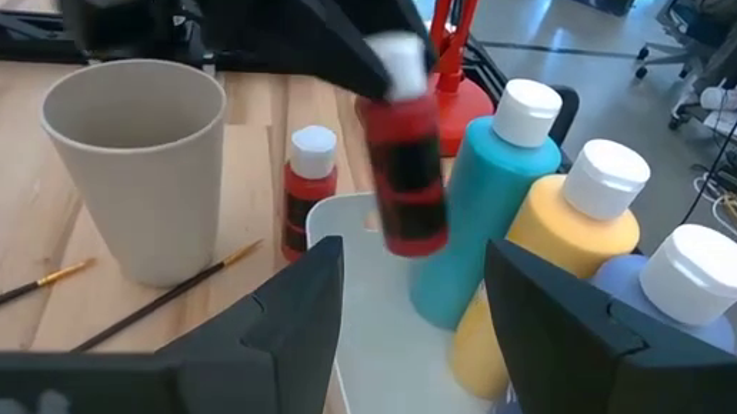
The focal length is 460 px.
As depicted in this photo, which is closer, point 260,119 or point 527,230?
point 527,230

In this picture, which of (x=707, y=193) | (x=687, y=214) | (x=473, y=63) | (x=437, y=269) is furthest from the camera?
(x=707, y=193)

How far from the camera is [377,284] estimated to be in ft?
1.06

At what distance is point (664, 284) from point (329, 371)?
0.12 metres

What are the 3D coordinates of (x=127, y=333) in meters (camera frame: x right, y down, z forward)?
(-0.141, 0.074, 0.276)

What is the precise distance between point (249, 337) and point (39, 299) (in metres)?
0.29

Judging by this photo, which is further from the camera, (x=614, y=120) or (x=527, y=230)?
(x=614, y=120)

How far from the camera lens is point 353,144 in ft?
1.45

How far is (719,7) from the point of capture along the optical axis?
2.37 meters

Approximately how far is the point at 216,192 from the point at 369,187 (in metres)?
0.16

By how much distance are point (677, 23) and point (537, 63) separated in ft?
2.80

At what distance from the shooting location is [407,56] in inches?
6.99

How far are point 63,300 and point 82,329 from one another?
26mm

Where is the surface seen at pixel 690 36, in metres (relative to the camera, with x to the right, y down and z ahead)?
(1.875, -0.993, 2.598)

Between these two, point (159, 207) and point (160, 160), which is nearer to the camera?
point (160, 160)

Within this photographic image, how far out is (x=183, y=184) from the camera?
0.24 metres

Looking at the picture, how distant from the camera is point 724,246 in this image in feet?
0.49

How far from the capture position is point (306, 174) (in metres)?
0.28

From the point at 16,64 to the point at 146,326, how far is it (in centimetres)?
34.3

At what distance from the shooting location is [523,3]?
357.4 cm

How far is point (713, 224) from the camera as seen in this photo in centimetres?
183.3

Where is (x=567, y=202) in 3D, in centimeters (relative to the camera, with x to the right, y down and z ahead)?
(8.5, -0.2, 19.4)

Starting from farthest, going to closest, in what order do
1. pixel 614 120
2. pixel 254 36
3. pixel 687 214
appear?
pixel 614 120, pixel 687 214, pixel 254 36
